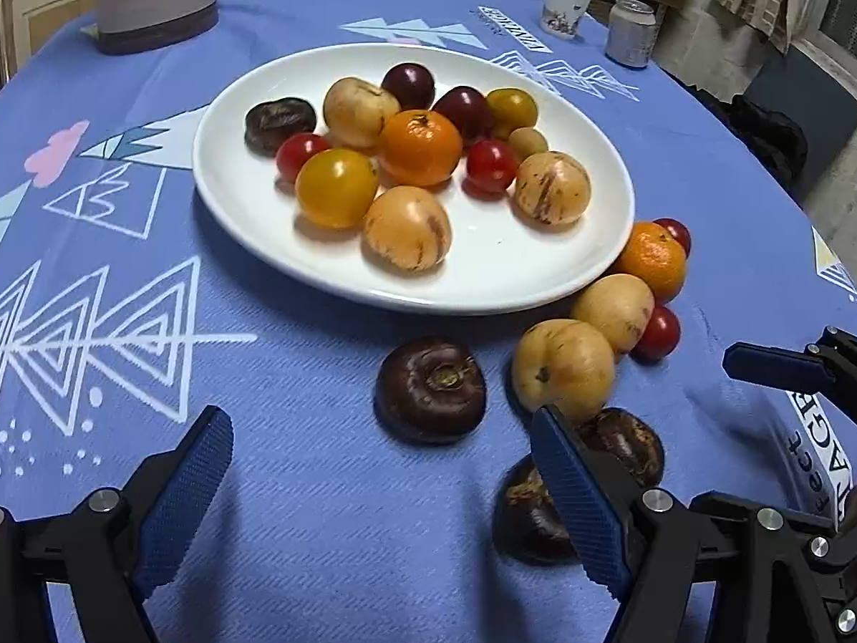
**Measured side to side, is the dark fruit @ (430, 382) larger than 5.5 cm? True or false?**
False

**How much distance separates the camera from the dark fruit @ (430, 382)? A rough figure will do. Tell me briefly.**
It's roughly 16 cm from the lens.

**Estimate the camera's range to the red tomato @ (303, 146). A rough figure will do. Tell me briefly.**
That's 22 cm.

**Please estimate how far the red tomato @ (303, 146) lies from the dark fruit @ (430, 382). A rough figure will do. Tell me briefly.**
Around 14 cm.

